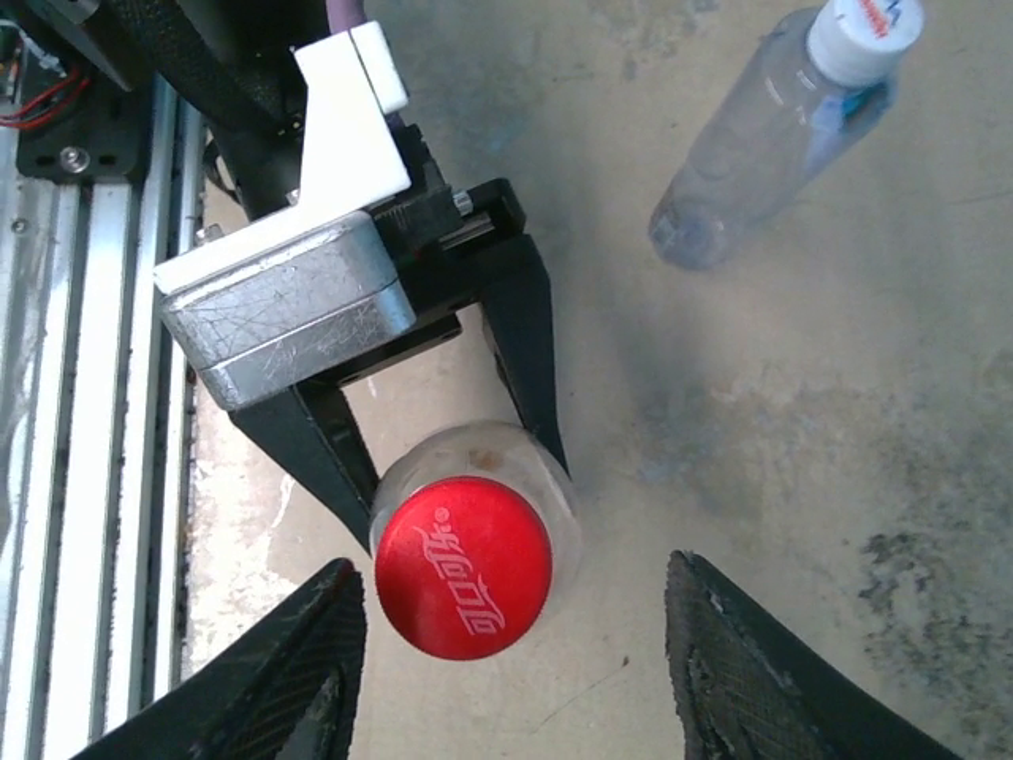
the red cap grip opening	2.9 cm
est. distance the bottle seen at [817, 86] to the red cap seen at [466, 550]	22.1 cm
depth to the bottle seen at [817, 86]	22.6 cm
